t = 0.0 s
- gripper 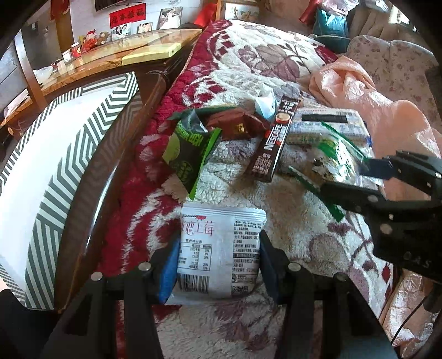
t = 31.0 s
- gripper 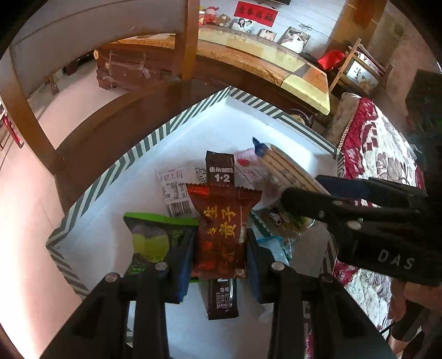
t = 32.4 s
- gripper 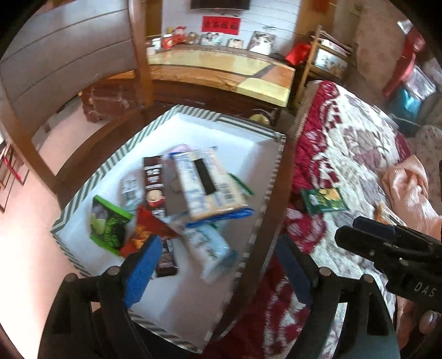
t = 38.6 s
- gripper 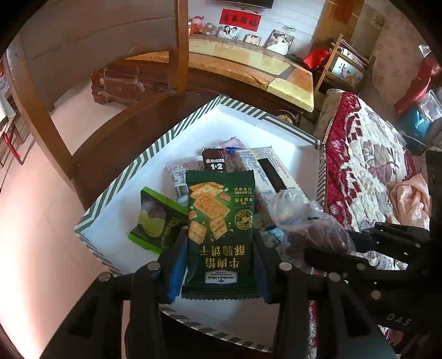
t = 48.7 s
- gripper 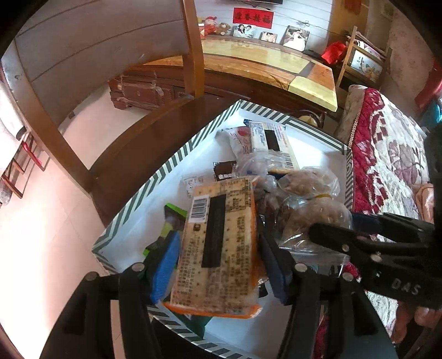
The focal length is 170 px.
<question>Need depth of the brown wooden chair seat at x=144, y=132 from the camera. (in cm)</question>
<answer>That's 28.1 cm.</answer>
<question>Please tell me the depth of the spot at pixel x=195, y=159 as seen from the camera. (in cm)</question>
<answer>Estimated at 23.4 cm.</answer>
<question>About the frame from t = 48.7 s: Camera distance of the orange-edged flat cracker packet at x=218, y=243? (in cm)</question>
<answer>Around 11.1 cm.</answer>
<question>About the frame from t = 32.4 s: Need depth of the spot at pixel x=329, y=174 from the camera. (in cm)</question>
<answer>Roughly 29.5 cm from the viewpoint.</answer>
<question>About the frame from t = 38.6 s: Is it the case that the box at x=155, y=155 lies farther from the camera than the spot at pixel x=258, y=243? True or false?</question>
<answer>True.</answer>
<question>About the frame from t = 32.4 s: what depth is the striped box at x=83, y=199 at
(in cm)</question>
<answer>It's about 18.1 cm away.</answer>
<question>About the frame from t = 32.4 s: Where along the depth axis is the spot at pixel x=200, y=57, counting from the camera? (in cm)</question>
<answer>75.3 cm from the camera.</answer>
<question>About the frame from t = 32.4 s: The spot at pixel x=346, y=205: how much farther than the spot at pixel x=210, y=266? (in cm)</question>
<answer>The spot at pixel x=346, y=205 is farther by 9.7 cm.</answer>
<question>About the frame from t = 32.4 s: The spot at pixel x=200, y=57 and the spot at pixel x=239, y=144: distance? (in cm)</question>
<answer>83.1 cm or so.</answer>
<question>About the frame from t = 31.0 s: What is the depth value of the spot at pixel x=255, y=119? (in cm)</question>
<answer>That's 25.9 cm.</answer>
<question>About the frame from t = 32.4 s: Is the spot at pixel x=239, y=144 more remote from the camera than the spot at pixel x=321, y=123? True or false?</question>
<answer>False.</answer>
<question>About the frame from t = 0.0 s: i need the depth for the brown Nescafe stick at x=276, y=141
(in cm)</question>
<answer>Its depth is about 15.4 cm.</answer>
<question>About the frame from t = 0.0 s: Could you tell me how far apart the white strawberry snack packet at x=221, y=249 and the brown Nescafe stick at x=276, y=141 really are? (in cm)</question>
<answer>That's roughly 11.4 cm.</answer>
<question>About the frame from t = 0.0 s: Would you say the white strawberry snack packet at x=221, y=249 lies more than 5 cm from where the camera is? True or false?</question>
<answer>True.</answer>
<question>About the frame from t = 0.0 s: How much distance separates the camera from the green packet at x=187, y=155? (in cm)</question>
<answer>The camera is 12.8 cm from the green packet at x=187, y=155.</answer>
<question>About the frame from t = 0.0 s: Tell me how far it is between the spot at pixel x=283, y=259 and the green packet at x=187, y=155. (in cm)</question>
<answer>Straight line: 10.0 cm.</answer>
